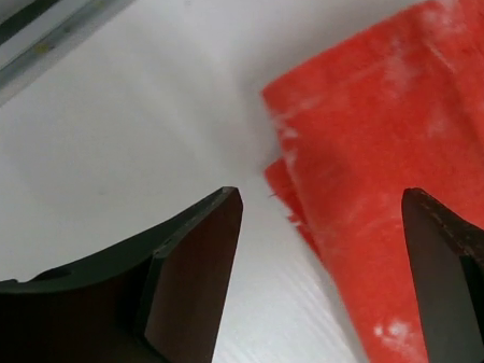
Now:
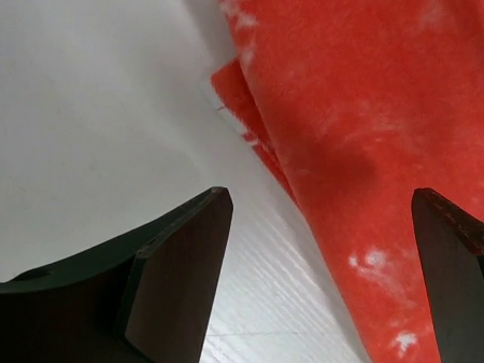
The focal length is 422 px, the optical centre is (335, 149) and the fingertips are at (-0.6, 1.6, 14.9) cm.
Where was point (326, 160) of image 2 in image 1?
[353, 242]
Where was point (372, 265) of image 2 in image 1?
[396, 335]
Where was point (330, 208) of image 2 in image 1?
[358, 283]
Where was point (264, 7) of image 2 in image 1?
[303, 122]
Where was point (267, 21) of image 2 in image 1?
[305, 132]
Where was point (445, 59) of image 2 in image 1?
[451, 160]
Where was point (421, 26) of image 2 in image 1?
[429, 134]
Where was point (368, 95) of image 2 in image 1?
[387, 189]
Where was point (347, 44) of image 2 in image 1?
[369, 149]
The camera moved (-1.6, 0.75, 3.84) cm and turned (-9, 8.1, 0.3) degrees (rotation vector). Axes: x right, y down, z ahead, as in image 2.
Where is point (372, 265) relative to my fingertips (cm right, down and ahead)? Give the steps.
Same point in image 1: (396, 335)
Lens distortion: small
Without the rotation = (396, 335) rotated by (9, -8.1, -0.3) degrees = (335, 259)
Parallax in x = 335 - 372 = -37 px
Pixels from centre = 335 - 335 = 0 px
Depth = (focal length * move right - pixels from centre * move ahead) / parallax = (422 * (-1.6) - 0 * 3.84) / (-37) = (-675.2 - 0) / (-37) = -675.2 / (-37) = 18.2 cm
Right of the camera = (x - centre x) * depth / focal length = (372 - 335) * 18.2 / 422 = 1.6 cm
Down from the camera = (y - centre y) * depth / focal length = (265 - 149) * 18.2 / 422 = 5.0 cm
Offset = (right, down, depth) - fingertips = (1.6, 5.0, 18.2) - (-0.6, 1.6, 14.9) = (2.2, 3.4, 3.3) cm
Between the fingers? no
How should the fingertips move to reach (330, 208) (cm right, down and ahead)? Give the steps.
Same point in image 1: (358, 283)
Lens distortion: small
Without the rotation = (358, 283) rotated by (9, -8.1, -0.3) degrees = (299, 213)
Parallax in x = 299 - 330 = -31 px
Pixels from centre = 299 - 335 = -36 px
Depth = (focal length * move right - pixels from centre * move ahead) / parallax = (422 * (-1.6) - (-36) * 3.84) / (-31) = (-675.2 - (-138.24)) / (-31) = -536.96 / (-31) = 17.3 cm
Right of the camera = (x - centre x) * depth / focal length = (330 - 335) * 17.3 / 422 = -0.2 cm
Down from the camera = (y - centre y) * depth / focal length = (208 - 149) * 17.3 / 422 = 2.4 cm
Offset = (right, down, depth) - fingertips = (-0.2, 2.4, 17.3) - (-0.6, 1.6, 14.9) = (0.4, 0.8, 2.4) cm
Between the fingers? no
